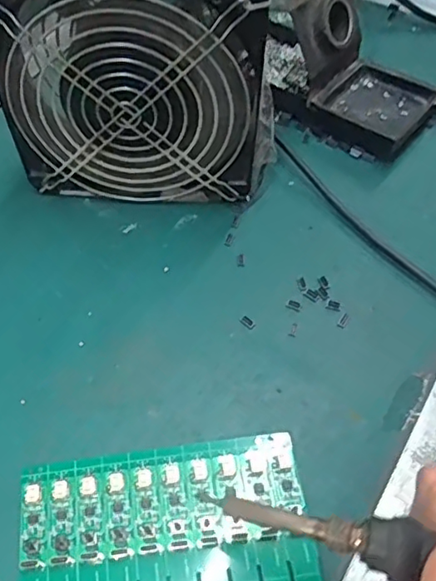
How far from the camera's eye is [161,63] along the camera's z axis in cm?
30.2

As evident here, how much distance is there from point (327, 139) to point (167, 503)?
0.280 metres

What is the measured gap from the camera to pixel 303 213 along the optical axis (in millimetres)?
384

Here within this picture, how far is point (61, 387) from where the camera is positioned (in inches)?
12.28

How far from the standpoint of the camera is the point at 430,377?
0.318 metres

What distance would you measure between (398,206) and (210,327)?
15.5 centimetres

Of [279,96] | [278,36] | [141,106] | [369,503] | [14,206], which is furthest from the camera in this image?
[278,36]

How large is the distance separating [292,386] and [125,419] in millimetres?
94

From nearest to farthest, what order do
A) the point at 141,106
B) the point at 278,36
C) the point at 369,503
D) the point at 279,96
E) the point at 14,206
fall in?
1. the point at 369,503
2. the point at 141,106
3. the point at 14,206
4. the point at 279,96
5. the point at 278,36

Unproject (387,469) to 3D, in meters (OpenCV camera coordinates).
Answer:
(0.085, 0.091, 0.290)

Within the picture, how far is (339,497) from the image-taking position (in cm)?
27.9

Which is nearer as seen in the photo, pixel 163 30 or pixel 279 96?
pixel 163 30

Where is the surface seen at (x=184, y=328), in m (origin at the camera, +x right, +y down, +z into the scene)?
(-0.020, 0.023, 0.332)

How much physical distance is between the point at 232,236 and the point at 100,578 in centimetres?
21.5

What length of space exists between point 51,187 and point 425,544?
1.003 feet

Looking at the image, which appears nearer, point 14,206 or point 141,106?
point 141,106

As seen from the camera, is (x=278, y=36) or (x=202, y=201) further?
(x=278, y=36)

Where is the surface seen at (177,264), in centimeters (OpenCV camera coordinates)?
(-2.6, -1.6, 35.9)

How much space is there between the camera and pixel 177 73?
30.6 centimetres

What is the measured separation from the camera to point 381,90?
17.16 inches

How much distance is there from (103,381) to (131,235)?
104 millimetres

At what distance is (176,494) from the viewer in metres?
0.277

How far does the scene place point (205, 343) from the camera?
1.075 feet
